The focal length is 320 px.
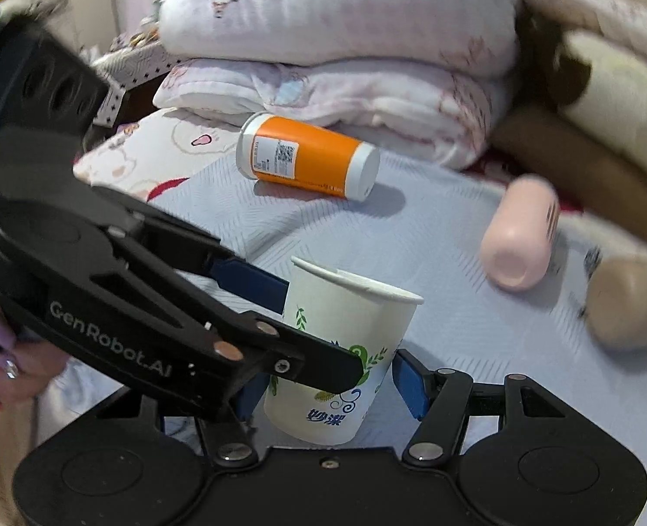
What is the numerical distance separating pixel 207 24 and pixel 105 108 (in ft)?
2.553

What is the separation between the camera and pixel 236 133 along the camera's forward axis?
0.536 m

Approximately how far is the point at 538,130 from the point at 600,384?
13.36 inches

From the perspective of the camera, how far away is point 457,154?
35.4 centimetres

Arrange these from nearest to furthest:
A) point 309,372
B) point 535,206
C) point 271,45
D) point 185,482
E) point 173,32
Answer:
point 185,482
point 309,372
point 535,206
point 271,45
point 173,32

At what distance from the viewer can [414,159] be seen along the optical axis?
0.382 metres

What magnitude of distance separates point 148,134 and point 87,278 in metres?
0.651

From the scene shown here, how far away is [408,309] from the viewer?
12.5cm

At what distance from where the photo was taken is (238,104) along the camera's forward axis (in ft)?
1.624

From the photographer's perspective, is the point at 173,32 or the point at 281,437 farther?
the point at 173,32

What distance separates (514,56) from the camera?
332mm

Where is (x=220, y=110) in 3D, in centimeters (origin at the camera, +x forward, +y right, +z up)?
(52.0, -18.4, 27.7)

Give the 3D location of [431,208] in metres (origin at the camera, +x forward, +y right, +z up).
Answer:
(0.322, 0.112, 0.058)

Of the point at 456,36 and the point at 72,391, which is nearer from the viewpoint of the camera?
the point at 72,391

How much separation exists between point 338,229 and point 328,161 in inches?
2.63

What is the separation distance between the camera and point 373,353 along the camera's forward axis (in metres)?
0.119

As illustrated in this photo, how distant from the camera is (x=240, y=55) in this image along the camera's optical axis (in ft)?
1.479

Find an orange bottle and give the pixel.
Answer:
(309, 155)
